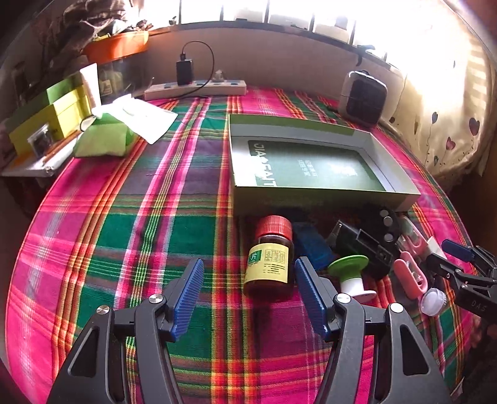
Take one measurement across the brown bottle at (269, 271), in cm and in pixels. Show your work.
Actual size: about 6.3 cm
Opposite edges: (267, 302), (274, 215)
Size in the image = sqrt((274 - 267)^2 + (302 - 215)^2) = 87 px
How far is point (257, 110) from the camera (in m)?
0.330
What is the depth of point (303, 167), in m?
0.223
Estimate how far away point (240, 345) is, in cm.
10.2
